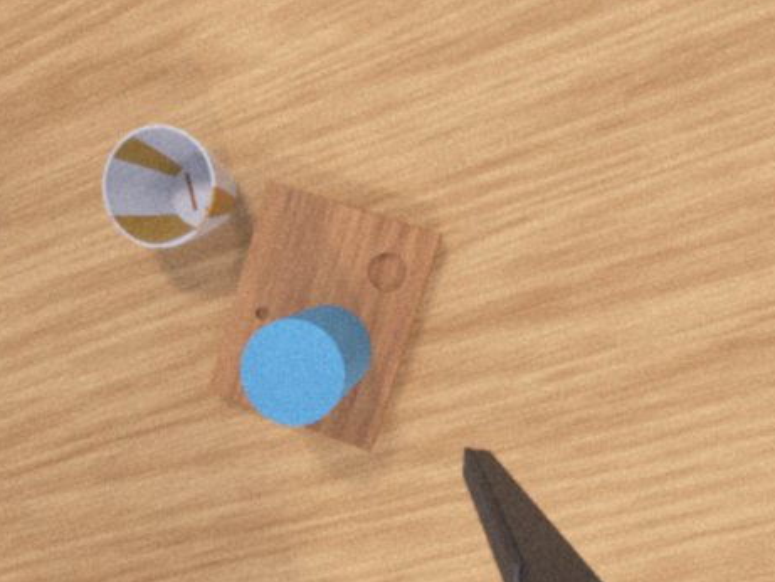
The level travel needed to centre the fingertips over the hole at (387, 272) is 0.029 meters.
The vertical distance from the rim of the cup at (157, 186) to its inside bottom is 0.047 meters.
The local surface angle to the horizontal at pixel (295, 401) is 0 degrees.
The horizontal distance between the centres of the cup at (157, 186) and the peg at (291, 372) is 0.104 meters.
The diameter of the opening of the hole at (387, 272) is 0.019 meters.
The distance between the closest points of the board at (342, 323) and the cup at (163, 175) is 0.015 meters.
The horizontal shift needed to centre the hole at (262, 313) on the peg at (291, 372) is 0.038 meters.
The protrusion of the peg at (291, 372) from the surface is 0.061 meters.
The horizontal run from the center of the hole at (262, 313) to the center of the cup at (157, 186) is 0.071 meters.
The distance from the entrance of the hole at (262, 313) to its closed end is 0.004 meters.
